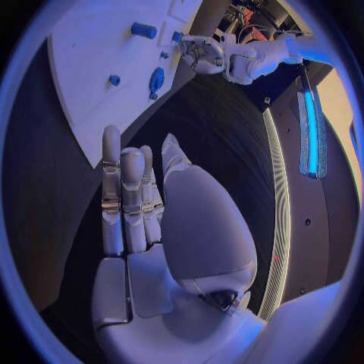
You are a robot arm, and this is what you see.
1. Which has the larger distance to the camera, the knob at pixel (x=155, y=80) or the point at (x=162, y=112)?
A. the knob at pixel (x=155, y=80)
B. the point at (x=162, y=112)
B
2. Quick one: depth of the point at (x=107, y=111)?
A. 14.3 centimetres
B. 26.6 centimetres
A
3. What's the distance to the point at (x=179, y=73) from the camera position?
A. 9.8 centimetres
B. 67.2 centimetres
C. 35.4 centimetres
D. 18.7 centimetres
C
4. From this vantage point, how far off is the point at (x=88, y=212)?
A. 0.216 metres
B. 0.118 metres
A
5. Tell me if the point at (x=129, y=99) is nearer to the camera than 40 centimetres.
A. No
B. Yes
B
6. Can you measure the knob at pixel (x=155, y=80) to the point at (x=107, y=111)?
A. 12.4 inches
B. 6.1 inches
B
